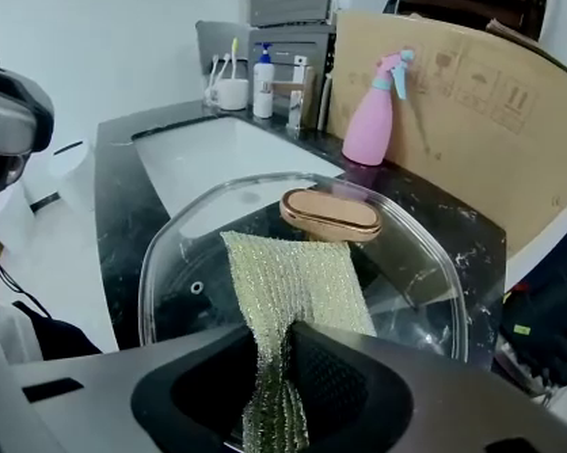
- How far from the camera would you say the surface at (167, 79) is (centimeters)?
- 155.1 centimeters
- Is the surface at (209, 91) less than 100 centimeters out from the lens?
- yes
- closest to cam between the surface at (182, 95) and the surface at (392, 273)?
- the surface at (392, 273)
